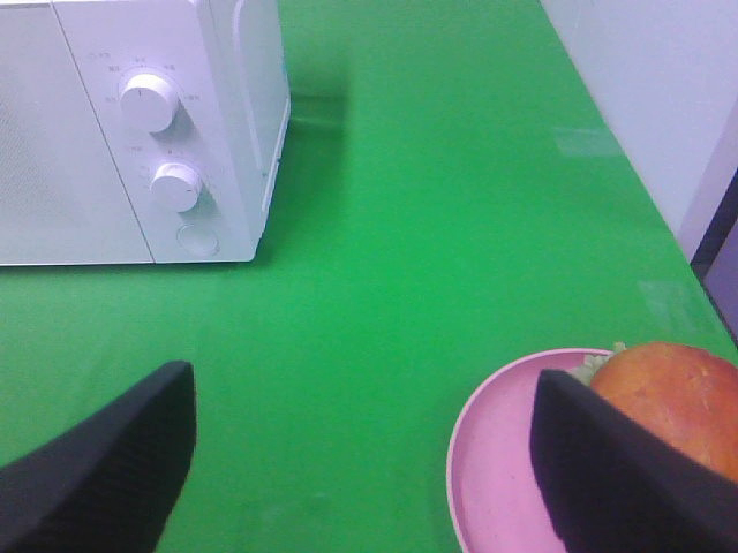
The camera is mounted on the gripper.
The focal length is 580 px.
Horizontally, the burger at (x=680, y=398) is offset from the gripper to the right.
In the plane at right angles to the fingers, the tool must move to align with the pink plate at (x=496, y=462) by 9.0cm to the right and 19.8cm down.
The camera's distance to the burger at (x=680, y=398) comes out to 31.3cm.
From the viewpoint of this photo, the pink plate at (x=496, y=462) is 39.2cm away.
